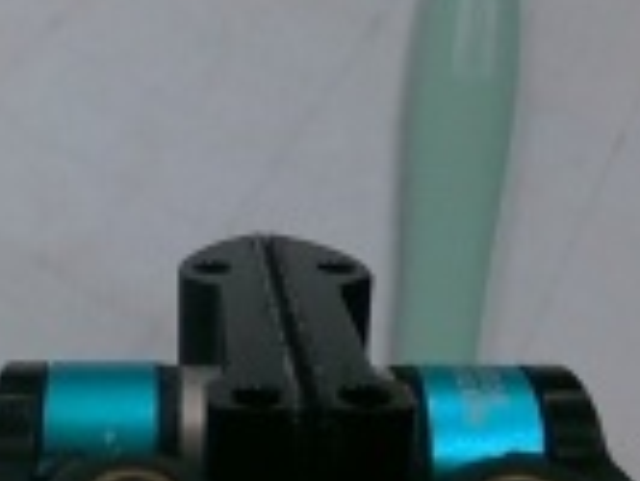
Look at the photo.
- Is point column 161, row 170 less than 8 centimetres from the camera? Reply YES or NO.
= NO
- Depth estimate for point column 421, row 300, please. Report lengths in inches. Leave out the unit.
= 6.5
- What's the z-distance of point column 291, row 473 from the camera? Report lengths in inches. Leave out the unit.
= 3.0
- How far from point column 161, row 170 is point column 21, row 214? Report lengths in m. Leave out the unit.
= 0.024
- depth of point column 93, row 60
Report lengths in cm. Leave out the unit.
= 18.0
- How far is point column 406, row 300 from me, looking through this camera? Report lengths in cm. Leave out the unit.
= 16.5
